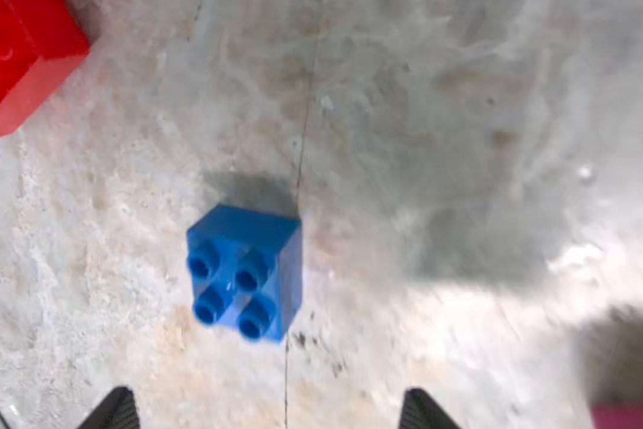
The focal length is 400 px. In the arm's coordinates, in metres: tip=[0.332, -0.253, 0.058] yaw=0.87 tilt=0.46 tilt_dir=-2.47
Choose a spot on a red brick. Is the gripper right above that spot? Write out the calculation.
Red brick: pixel (5, 48)
Spot straight below the gripper: (327, 286)
Offset right in the picture ≈ -0.103 m
Offset up in the picture ≈ 0.069 m
Picture right, in the arm's axes = (cos(yaw), sin(yaw)) = (cos(0.87), sin(0.87)) = (0.645, 0.764)
Picture up, in the arm's axes = (-sin(yaw), cos(yaw)) = (-0.764, 0.645)
Move = offset right × picture right + offset up × picture up = -0.103 × (0.645, 0.764) + 0.069 × (-0.764, 0.645) = (-0.119, -0.034) m
Target = tip + move = (0.332, -0.253) + (-0.119, -0.034) = (0.213, -0.287) m
Length of the move = √((-0.119)² + (-0.034)²) = 0.124 m
Lined up (within 0.02 m)? 0.124 ≥ 0.02, so no
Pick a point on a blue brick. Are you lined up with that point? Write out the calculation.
Blue brick: pixel (243, 271)
Spot straight below the gripper: (327, 286)
Offset right in the picture ≈ -0.018 m
Offset up in the picture ≈ 0.014 m
Picture right, in the arm's axes = (cos(yaw), sin(yaw)) = (cos(0.87), sin(0.87)) = (0.645, 0.764)
Picture up, in the arm's axes = (-sin(yaw), cos(yaw)) = (-0.764, 0.645)
Move = offset right × picture right + offset up × picture up = -0.018 × (0.645, 0.764) + 0.014 × (-0.764, 0.645) = (-0.022, -0.005) m
Target = tip + move = (0.332, -0.253) + (-0.022, -0.005) = (0.310, -0.258) m
Length of the move = √((-0.022)² + (-0.005)²) = 0.023 m
Lined up (within 0.02 m)? 0.023 ≥ 0.02, so no
